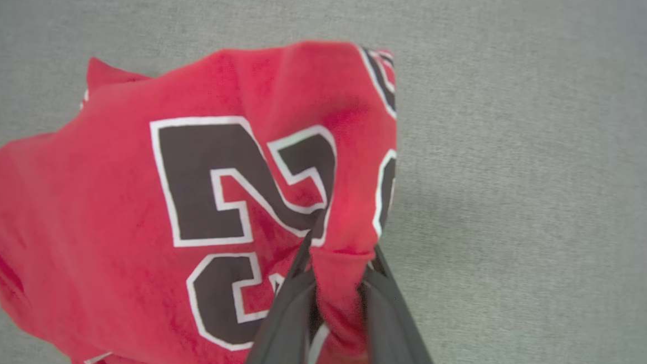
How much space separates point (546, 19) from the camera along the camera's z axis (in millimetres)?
219

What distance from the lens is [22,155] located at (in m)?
0.118

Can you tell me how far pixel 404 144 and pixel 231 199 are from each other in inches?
5.01

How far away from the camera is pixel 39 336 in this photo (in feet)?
0.455

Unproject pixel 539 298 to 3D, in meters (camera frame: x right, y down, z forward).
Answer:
(0.142, 0.076, 0.172)

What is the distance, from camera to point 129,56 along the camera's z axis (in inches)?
7.50

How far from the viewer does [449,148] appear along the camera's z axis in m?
0.187

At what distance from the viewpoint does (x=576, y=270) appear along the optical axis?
0.177m

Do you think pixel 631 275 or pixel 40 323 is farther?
pixel 631 275

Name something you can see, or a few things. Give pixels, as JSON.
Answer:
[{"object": "garment", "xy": [115, 182]}]

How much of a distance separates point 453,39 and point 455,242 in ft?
0.496

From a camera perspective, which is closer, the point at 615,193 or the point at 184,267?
the point at 184,267

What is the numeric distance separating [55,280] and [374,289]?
0.487 feet

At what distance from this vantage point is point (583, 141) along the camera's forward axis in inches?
7.71

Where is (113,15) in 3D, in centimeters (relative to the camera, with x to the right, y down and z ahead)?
(-15.2, -12.1, 19.8)

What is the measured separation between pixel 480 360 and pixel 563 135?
169 millimetres

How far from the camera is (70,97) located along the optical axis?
0.603 feet

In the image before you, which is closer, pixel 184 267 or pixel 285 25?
pixel 184 267
